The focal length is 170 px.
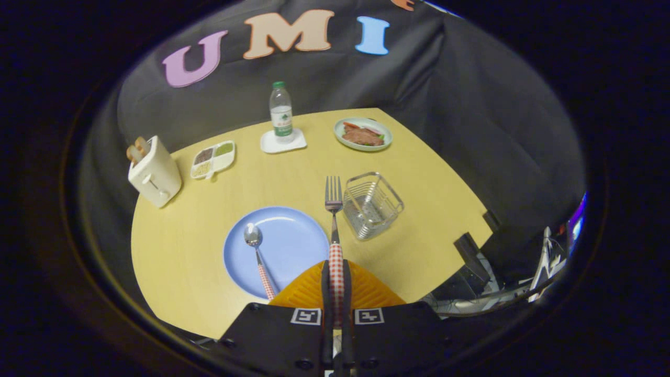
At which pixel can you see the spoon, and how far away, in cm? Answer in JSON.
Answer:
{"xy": [257, 254], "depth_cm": 28.4}

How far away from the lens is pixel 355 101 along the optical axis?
0.732 metres

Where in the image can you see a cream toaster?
[154, 172]

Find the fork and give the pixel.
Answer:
(334,209)

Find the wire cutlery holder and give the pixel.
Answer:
(372, 206)

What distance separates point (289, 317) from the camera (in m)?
0.058

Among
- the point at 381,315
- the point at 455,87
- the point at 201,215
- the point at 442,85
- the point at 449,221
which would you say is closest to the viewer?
the point at 381,315

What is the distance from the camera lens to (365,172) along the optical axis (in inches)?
18.43

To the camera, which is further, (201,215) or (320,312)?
(201,215)

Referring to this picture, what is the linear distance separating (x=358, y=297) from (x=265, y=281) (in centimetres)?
22.1

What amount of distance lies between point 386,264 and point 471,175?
0.798 metres

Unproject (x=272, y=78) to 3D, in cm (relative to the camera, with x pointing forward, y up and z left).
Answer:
(48.0, 52.1, 25.1)

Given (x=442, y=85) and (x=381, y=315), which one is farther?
(x=442, y=85)

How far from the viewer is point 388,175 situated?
0.464 meters

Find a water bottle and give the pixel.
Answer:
(281,112)

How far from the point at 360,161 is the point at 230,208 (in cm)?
38.5

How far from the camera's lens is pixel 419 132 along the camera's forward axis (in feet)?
3.220

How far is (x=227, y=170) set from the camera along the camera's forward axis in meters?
0.422

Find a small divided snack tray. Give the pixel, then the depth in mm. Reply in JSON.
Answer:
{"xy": [213, 159], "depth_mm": 423}

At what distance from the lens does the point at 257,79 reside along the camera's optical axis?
0.452 meters

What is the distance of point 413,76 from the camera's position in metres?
0.639

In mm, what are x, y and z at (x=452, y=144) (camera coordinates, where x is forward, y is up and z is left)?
(766, 331, -643)

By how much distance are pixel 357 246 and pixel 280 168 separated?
0.309 m
